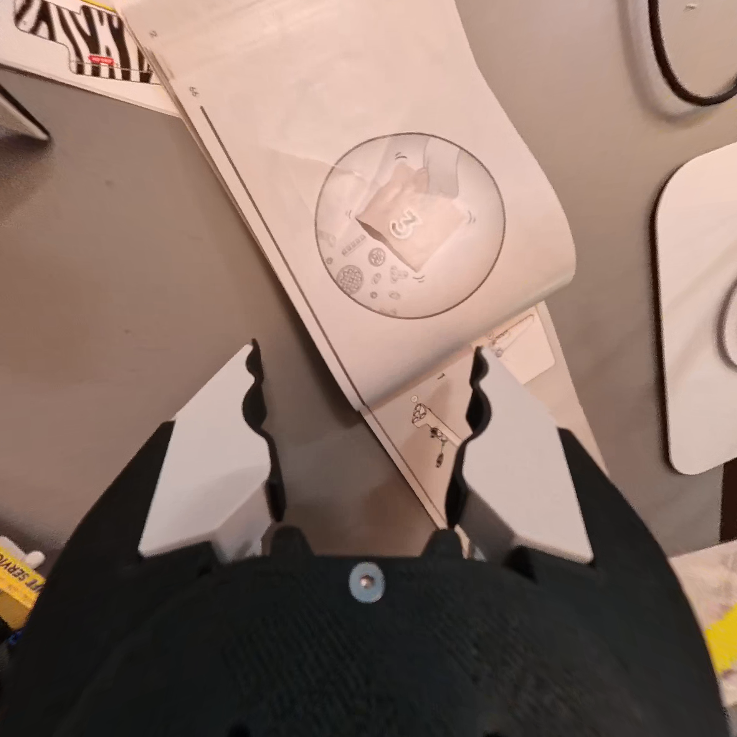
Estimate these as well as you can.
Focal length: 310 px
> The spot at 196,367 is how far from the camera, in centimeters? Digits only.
16.1
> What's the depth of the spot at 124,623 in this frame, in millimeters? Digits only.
48
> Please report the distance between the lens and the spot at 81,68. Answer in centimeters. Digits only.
12.4
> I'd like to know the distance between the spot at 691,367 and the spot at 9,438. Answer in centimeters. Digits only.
41.0
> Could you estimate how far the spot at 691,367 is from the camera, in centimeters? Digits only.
21.6
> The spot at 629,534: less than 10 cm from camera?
Yes
